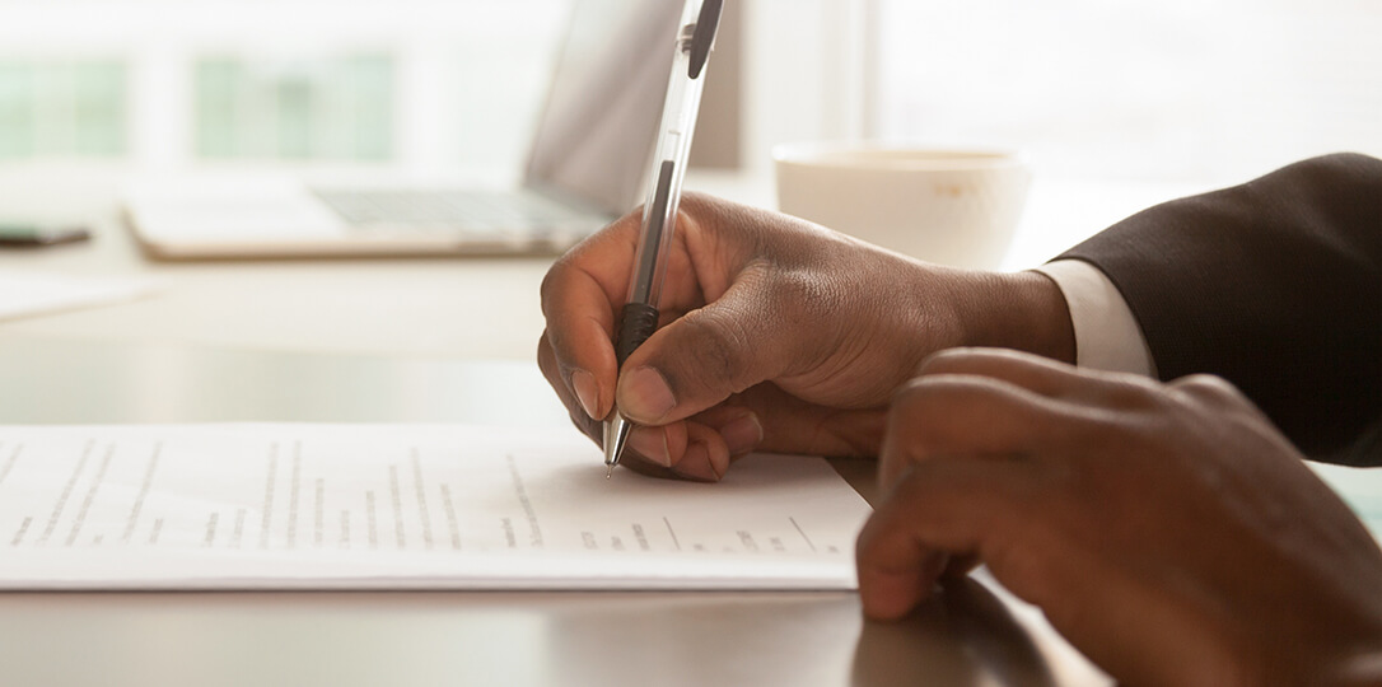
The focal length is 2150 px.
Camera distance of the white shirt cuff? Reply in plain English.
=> From where the picture was taken, the white shirt cuff is about 0.689 m away.
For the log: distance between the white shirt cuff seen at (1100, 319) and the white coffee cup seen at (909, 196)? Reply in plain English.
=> Straight-line distance, the white shirt cuff seen at (1100, 319) to the white coffee cup seen at (909, 196): 0.160 m.
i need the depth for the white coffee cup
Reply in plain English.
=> The white coffee cup is at a depth of 0.834 m.
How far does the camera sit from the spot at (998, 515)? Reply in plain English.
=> The z-distance from the camera to the spot at (998, 515) is 0.510 m.
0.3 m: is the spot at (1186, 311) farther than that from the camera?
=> yes
